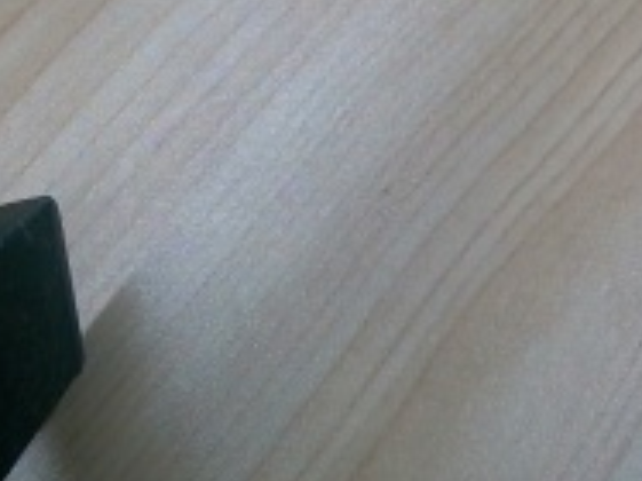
Is the surface at (x=434, y=276) less than 7 centimetres away from where the picture was taken? Return a boolean. false
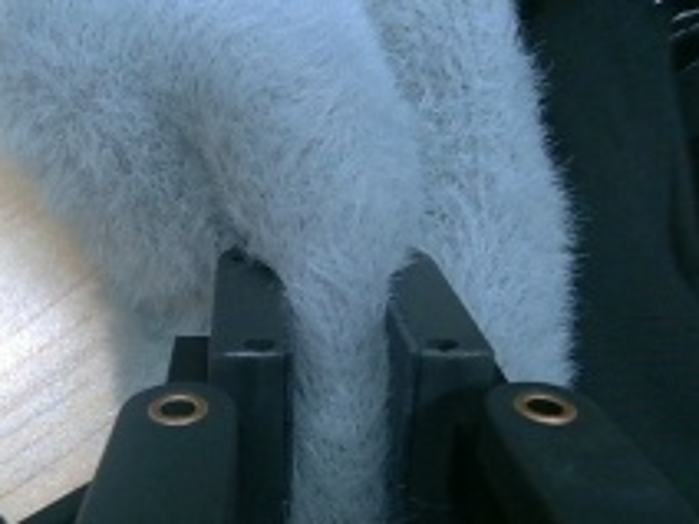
Is the surface at (x=509, y=453) less than 4 centimetres away from where the picture was taken? Return a boolean. false
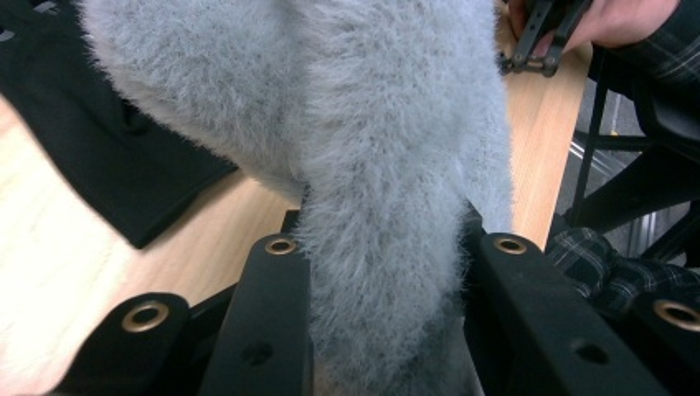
Is the surface at (x=339, y=289) less than 3 centimetres away from where the picture was taken? Return a boolean. false
